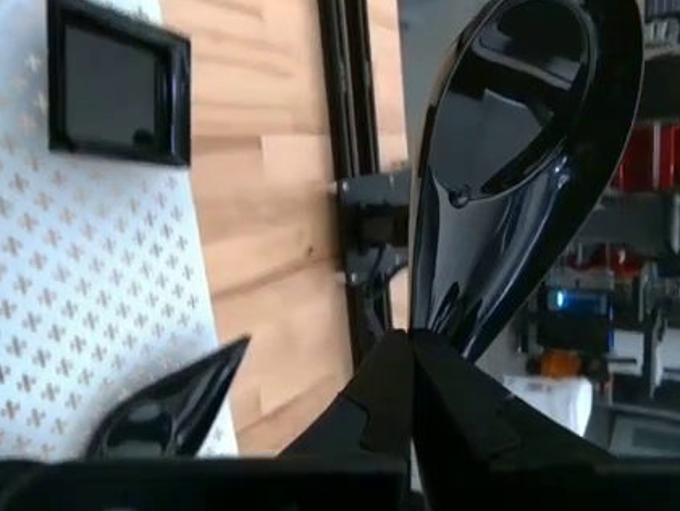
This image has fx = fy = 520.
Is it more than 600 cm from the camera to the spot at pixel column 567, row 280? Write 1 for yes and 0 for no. 0
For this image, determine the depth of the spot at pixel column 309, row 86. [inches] 23
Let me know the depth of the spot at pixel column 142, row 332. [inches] 10
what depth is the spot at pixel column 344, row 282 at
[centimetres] 63
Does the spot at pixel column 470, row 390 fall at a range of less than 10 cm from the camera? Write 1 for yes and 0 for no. 1
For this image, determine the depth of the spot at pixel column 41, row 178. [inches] 9
